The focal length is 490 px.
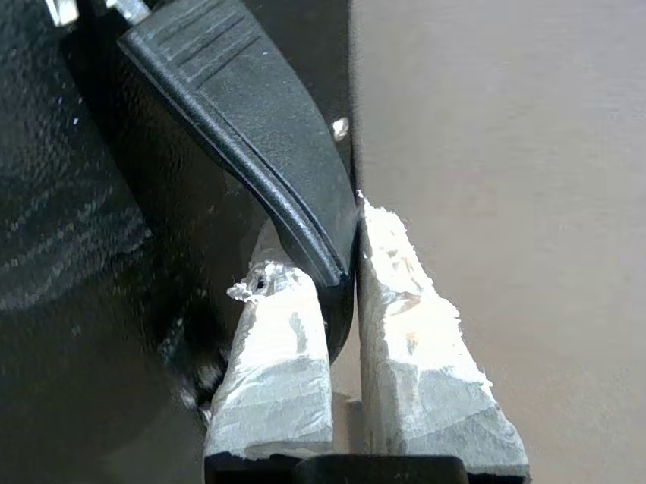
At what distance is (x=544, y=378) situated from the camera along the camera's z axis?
1.180ft

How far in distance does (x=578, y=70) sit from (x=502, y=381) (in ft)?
0.73

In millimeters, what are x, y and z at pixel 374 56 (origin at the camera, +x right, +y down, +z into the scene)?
(30, -110, 296)

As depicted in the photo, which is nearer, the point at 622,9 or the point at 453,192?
the point at 622,9

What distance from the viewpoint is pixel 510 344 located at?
35.6 cm

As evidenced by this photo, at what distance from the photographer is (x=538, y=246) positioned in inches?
12.37

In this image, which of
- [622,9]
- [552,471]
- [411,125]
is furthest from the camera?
[552,471]

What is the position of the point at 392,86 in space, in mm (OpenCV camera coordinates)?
(41, -94, 301)

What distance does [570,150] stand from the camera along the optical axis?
0.912 feet

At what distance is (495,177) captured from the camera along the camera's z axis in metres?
0.30

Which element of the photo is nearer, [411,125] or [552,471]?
[411,125]

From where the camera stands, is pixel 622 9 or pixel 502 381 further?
pixel 502 381

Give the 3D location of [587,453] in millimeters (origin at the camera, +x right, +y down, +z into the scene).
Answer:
(200, 161, 380)

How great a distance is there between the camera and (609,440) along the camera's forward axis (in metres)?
0.37

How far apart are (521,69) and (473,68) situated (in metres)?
0.03

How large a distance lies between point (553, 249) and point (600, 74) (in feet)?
0.35

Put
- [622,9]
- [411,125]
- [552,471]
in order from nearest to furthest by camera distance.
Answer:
[622,9]
[411,125]
[552,471]

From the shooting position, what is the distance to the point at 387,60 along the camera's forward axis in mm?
294

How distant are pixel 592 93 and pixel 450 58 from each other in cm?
7.5

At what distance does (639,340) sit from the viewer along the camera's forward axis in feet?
1.04

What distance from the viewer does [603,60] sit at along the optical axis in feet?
0.82

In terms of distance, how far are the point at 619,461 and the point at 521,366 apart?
0.11 metres

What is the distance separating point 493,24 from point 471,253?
141 millimetres
